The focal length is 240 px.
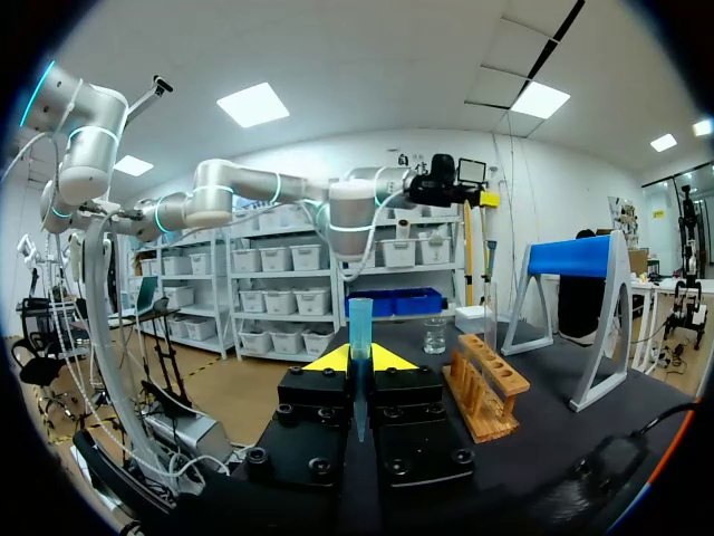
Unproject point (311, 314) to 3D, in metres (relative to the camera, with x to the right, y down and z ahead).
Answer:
(-0.461, 0.495, 2.105)

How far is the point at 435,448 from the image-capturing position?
6.2 centimetres

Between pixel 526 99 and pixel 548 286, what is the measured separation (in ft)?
7.127

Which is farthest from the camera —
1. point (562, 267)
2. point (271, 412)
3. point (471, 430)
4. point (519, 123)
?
point (519, 123)

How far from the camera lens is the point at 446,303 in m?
2.082

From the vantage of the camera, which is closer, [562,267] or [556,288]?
[562,267]

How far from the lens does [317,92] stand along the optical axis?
183.9cm

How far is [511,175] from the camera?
2.412 m

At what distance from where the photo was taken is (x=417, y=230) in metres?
2.158

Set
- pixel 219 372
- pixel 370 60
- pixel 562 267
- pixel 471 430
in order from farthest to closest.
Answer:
pixel 219 372 → pixel 370 60 → pixel 562 267 → pixel 471 430

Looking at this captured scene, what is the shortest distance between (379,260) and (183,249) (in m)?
2.898

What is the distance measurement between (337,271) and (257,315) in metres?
0.959

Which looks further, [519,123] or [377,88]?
[519,123]

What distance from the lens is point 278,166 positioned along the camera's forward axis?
2.733 m

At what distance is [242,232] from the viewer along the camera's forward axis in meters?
2.233

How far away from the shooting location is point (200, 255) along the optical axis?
223.1cm

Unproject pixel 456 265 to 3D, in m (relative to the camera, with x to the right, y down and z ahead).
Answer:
(0.850, 0.041, 1.989)

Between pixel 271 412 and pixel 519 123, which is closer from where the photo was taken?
pixel 271 412

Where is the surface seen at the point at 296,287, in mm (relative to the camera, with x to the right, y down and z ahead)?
(-738, 302, 2574)

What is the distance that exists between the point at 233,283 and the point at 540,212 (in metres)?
3.970

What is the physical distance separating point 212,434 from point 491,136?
12.498 ft

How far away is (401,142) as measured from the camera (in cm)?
257.5

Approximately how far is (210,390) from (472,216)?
3135mm
